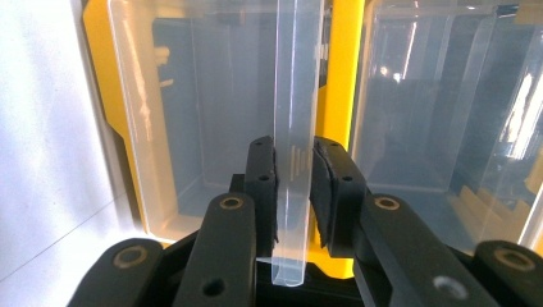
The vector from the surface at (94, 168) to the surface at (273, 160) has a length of 9.8cm.
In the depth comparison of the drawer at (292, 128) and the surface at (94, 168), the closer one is the drawer at (292, 128).
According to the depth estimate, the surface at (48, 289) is 11.8cm from the camera.
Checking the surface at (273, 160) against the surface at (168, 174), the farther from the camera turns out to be the surface at (168, 174).
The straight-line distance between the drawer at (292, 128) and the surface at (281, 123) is 0.4cm.
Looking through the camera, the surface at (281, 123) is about 8.9cm away.
